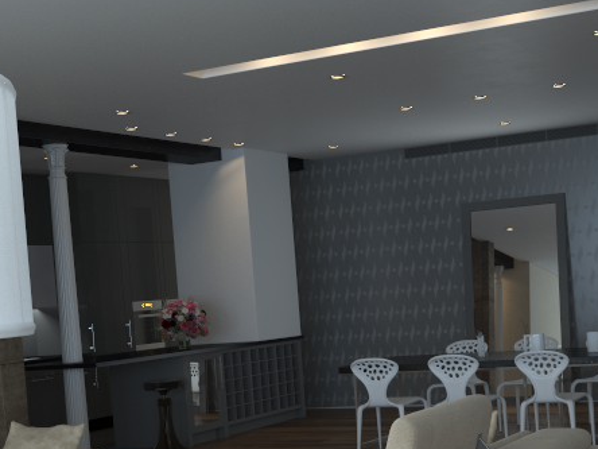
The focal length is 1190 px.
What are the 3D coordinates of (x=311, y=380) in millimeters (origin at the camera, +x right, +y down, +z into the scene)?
(155, 1904, 14476)

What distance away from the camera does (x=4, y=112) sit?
67.9 inches

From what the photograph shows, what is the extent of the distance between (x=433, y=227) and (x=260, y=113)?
148 inches

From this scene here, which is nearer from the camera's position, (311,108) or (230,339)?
(311,108)

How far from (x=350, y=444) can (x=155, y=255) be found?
515cm

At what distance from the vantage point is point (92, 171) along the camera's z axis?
14.1m

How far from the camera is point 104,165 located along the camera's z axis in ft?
44.4

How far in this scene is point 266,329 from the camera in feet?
42.3

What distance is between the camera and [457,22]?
7.48 metres

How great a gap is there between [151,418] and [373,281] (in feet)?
11.6

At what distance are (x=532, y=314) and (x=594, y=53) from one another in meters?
4.76

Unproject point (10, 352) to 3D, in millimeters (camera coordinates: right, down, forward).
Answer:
(-2270, 1010, 9460)

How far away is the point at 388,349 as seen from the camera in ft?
45.9

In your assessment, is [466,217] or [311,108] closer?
[311,108]

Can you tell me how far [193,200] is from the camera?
1316 centimetres

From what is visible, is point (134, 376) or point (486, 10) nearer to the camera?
point (486, 10)

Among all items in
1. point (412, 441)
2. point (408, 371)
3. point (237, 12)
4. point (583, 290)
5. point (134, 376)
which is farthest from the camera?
point (583, 290)

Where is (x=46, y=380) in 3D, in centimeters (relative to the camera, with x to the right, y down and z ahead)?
(-276, 171, 1312)

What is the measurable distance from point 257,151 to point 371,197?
5.62 ft

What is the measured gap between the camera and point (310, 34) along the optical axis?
24.8ft

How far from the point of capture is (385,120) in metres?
11.6

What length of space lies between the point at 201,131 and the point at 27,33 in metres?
4.45

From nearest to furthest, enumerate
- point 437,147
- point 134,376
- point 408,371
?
point 408,371 < point 134,376 < point 437,147
